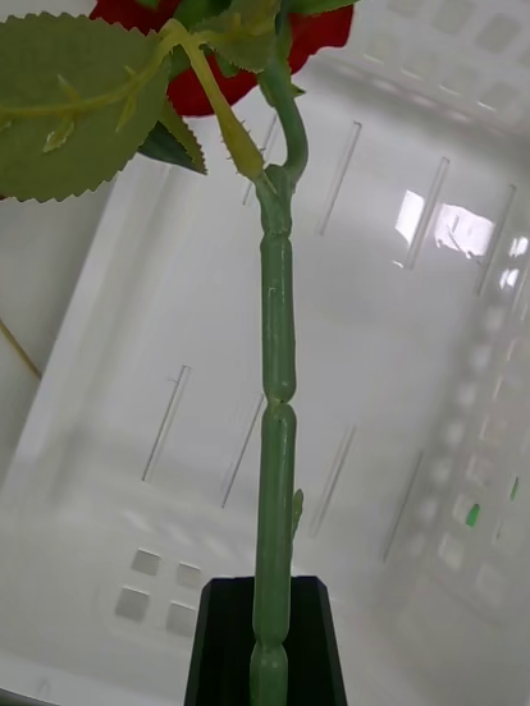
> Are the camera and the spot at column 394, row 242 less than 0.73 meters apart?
yes
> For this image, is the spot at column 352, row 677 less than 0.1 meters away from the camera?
no
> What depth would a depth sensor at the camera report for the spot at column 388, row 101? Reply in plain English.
The depth is 0.309 meters.
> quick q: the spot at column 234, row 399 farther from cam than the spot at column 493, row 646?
yes
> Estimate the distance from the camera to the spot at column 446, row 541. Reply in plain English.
It's about 0.304 meters away.
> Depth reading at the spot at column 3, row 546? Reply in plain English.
About 0.252 meters.
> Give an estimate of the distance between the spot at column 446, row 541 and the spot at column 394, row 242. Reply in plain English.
Somewhere around 0.184 meters.
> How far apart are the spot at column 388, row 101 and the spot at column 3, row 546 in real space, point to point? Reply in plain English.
That's roughly 0.334 meters.
